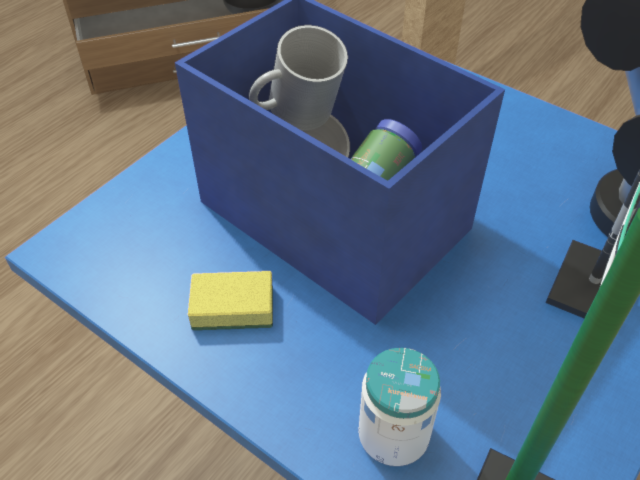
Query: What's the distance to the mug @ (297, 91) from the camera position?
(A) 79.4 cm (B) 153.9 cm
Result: (A)
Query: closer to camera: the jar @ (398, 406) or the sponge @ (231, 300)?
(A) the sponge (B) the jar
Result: (B)
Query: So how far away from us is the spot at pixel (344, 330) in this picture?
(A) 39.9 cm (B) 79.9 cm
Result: (B)
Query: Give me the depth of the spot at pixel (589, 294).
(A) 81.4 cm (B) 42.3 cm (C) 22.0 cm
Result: (A)
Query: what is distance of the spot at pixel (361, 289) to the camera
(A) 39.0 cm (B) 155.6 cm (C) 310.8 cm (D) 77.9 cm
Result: (D)
